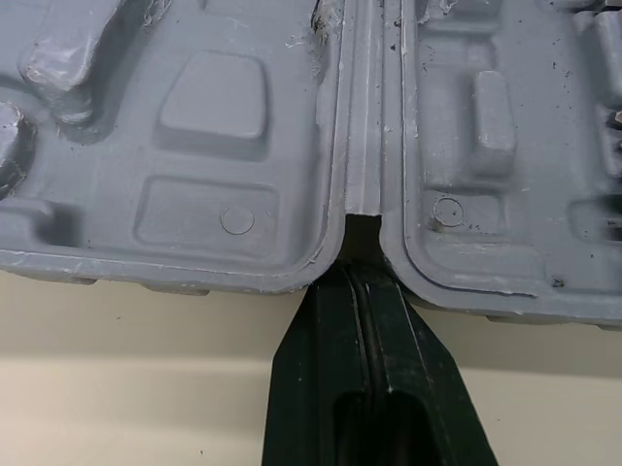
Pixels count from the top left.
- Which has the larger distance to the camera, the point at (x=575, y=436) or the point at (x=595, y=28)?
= point at (x=595, y=28)
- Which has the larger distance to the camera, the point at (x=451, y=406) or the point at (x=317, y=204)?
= point at (x=317, y=204)
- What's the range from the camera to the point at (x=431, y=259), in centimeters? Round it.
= 8
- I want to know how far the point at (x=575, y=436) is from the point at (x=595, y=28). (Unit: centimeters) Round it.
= 11
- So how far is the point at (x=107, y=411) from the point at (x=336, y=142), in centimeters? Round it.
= 9
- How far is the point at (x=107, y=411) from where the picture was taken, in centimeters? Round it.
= 9
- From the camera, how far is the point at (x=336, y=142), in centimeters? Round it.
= 9
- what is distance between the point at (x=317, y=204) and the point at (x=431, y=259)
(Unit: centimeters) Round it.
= 3
